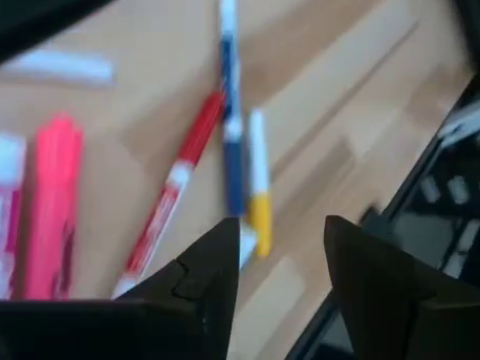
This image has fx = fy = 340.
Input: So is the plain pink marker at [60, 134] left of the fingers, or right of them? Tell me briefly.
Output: Going by the photo, left.
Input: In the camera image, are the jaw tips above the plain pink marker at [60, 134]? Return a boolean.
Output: False.
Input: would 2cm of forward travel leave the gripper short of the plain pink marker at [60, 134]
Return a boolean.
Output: True
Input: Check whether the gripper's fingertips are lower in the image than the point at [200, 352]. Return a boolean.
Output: False.
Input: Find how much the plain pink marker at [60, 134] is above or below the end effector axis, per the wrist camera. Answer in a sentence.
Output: Go 2.1cm up.
